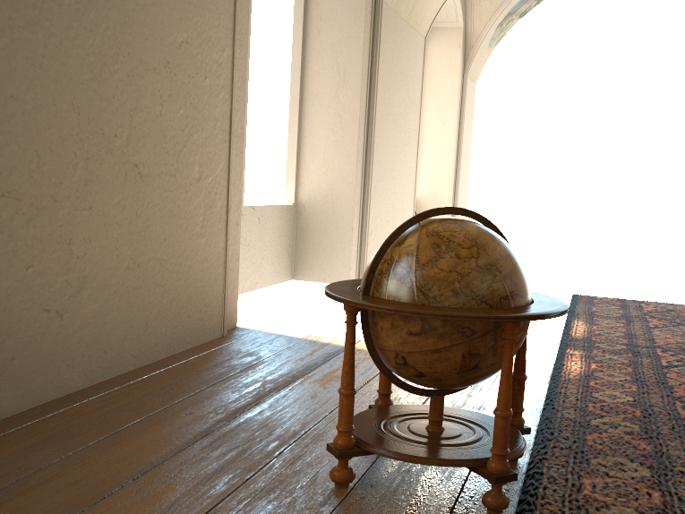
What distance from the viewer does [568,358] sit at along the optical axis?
7.30m

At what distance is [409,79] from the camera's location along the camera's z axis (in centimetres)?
1378

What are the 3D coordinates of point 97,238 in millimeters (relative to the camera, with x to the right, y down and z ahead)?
(-1702, -126, 5572)

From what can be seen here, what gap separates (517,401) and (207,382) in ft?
7.99

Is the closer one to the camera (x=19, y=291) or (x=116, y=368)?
(x=19, y=291)

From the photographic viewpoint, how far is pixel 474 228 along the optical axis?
3.99 m

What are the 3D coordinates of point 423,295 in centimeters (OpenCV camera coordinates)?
(38, 19, 377)

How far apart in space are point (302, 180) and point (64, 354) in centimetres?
687

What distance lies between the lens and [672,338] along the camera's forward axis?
8.62 metres

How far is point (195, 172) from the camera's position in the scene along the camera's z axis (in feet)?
22.4

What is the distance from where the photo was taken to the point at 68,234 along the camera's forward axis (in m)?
5.27

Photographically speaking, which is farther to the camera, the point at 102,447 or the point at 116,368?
the point at 116,368

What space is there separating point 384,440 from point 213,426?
1.31m

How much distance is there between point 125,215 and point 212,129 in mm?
1504

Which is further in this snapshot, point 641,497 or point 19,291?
point 19,291

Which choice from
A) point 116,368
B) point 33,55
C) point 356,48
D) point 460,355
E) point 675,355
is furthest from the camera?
point 356,48

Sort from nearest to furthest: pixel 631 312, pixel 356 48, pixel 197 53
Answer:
pixel 197 53, pixel 631 312, pixel 356 48

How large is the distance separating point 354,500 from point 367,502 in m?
0.07

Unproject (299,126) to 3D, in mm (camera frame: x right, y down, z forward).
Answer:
(-628, -1911, 11767)

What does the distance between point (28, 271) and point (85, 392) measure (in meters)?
1.00

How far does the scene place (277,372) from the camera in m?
6.27

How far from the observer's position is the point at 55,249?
5.15 meters

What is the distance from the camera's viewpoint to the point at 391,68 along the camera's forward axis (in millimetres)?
12602
